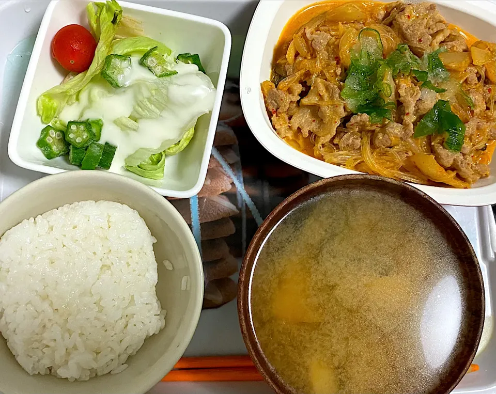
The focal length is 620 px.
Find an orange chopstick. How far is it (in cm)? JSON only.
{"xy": [221, 371], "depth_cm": 31.4}
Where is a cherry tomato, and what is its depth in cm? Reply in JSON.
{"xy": [74, 48], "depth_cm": 29.3}
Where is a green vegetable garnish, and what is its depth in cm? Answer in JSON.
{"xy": [369, 79], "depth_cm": 30.9}
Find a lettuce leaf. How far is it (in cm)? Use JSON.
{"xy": [156, 157], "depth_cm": 30.5}
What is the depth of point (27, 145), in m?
0.291
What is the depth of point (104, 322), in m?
0.267
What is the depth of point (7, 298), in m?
0.262
